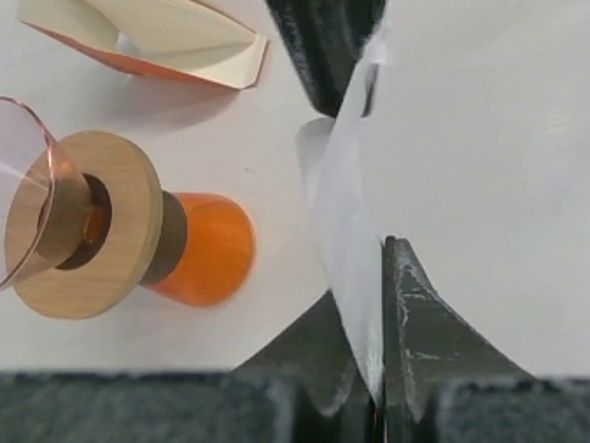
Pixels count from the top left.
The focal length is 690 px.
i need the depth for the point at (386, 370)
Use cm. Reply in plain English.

The point at (386, 370) has a depth from the camera of 8 cm.

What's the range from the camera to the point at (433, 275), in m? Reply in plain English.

The point at (433, 275) sits 0.47 m from the camera.

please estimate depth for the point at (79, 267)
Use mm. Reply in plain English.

The point at (79, 267) is at a depth of 442 mm.

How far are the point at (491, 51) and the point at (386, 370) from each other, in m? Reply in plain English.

From the point at (491, 51) to the point at (386, 370) it is 0.44 m.

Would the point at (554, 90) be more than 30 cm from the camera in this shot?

yes

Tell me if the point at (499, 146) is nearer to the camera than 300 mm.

no

